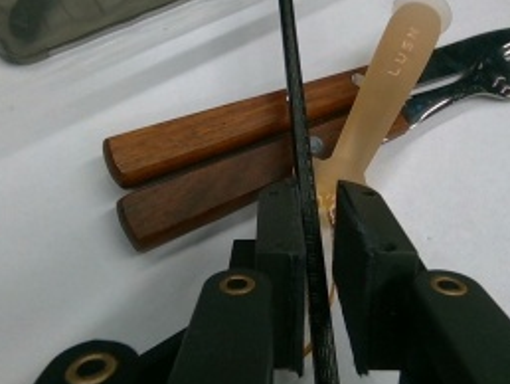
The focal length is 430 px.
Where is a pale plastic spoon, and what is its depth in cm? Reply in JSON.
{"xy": [390, 80], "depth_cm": 12.5}
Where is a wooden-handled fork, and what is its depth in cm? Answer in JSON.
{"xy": [493, 72], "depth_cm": 17.4}
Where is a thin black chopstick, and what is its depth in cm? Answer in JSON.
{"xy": [295, 101], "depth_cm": 13.4}
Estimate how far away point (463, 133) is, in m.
0.162
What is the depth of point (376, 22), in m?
0.186
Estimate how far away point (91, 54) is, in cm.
15.8
